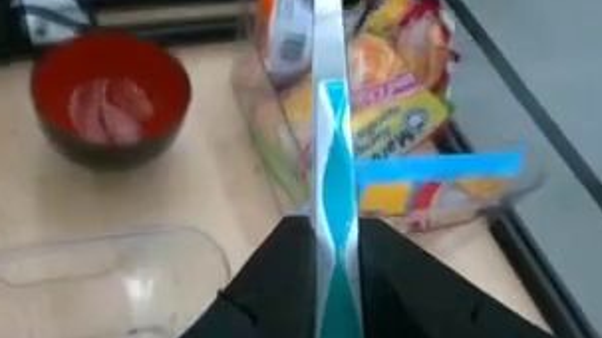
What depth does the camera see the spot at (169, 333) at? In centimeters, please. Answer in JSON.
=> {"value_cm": 42.8}
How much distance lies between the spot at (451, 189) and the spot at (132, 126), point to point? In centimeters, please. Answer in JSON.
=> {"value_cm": 23.7}
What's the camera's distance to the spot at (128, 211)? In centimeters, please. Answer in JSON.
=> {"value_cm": 47.3}
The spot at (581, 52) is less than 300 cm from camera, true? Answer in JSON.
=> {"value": true}
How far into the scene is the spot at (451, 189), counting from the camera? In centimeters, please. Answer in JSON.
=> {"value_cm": 40.9}
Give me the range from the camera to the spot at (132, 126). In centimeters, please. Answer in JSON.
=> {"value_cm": 47.9}
